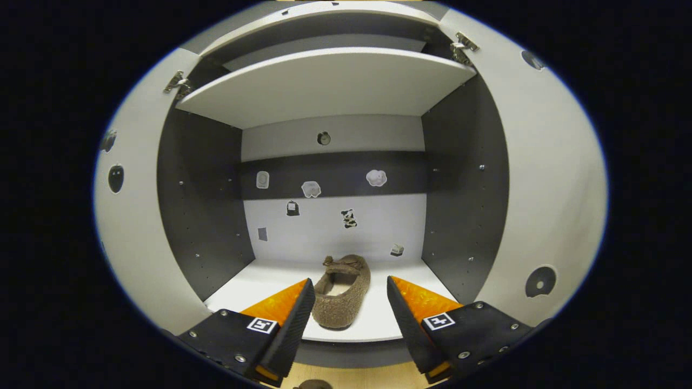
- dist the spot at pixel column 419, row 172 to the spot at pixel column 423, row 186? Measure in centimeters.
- ~4.0 cm
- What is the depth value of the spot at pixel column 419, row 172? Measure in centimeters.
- The camera is 40.2 cm from the spot at pixel column 419, row 172.
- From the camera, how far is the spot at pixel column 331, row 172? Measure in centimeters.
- The spot at pixel column 331, row 172 sits about 41.4 cm away.
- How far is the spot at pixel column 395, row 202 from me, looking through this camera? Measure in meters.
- It's 0.416 m away.
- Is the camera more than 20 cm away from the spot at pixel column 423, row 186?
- Yes
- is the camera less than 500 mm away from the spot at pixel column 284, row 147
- Yes
